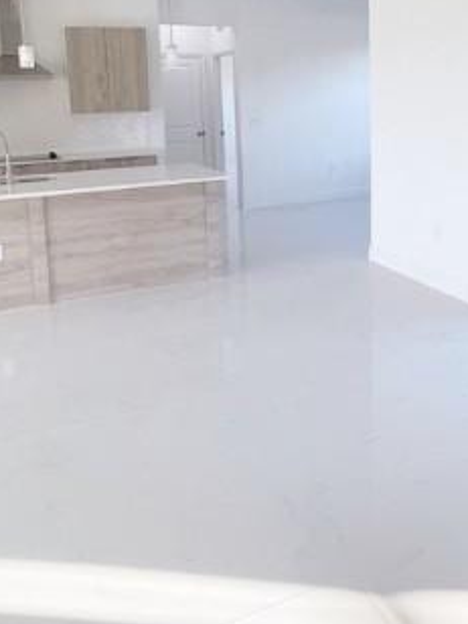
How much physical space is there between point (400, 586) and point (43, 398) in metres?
2.04

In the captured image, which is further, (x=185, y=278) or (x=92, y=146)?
(x=92, y=146)

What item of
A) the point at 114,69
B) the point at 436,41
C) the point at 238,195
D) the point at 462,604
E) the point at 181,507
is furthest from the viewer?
the point at 238,195

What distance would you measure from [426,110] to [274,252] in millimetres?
2040

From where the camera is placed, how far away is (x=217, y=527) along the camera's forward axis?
8.24 feet

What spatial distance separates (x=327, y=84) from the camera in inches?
311

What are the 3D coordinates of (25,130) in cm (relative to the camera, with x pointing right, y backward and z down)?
(-226, -694, -202)

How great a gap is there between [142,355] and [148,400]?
575 millimetres

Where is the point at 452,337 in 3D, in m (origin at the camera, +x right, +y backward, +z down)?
(1.35, -3.99, 0.12)

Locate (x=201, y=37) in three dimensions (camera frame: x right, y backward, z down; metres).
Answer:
(-0.44, -8.12, -3.70)

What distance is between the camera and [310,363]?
3.73 m

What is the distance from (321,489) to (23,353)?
2.19 m

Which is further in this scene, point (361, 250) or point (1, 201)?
point (361, 250)

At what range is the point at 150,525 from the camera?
8.37 feet

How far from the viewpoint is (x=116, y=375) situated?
373cm

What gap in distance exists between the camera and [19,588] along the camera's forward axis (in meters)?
2.31

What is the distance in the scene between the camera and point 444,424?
306cm

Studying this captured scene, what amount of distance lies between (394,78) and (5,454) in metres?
3.74

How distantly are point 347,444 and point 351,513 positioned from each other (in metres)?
0.44

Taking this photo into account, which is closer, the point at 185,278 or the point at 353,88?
the point at 185,278

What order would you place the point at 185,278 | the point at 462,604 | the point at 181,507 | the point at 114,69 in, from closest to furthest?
the point at 462,604 < the point at 181,507 < the point at 185,278 < the point at 114,69

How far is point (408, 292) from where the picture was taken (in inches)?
188

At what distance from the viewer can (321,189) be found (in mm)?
8344
